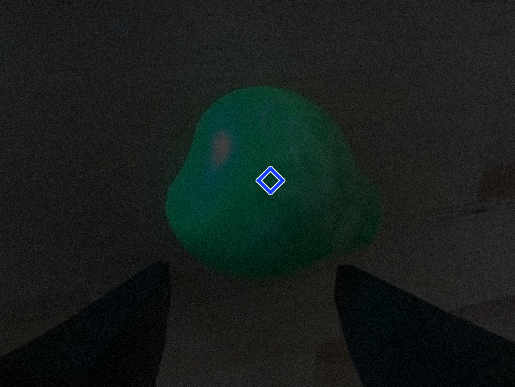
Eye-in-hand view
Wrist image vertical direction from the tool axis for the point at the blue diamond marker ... Up
